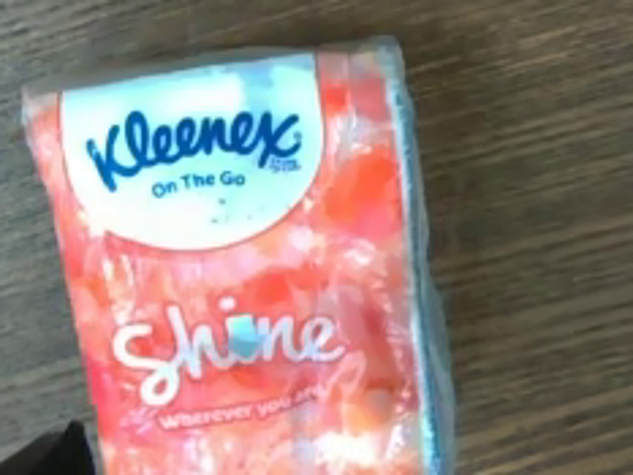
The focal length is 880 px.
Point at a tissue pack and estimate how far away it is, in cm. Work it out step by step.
Pixel: (245, 305)
Edge pixels: (73, 325), (428, 273)
Size in pixels = √((428 − 73)² + (325 − 273)²) = 359 px
Real size ≈ 5.3 cm
Depth = focal length × real size ÷ size in pixels = 880 × 5.3 ÷ 359 = 13.0 cm
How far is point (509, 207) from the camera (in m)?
0.150
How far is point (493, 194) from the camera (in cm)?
14.9
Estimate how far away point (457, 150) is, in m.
0.148
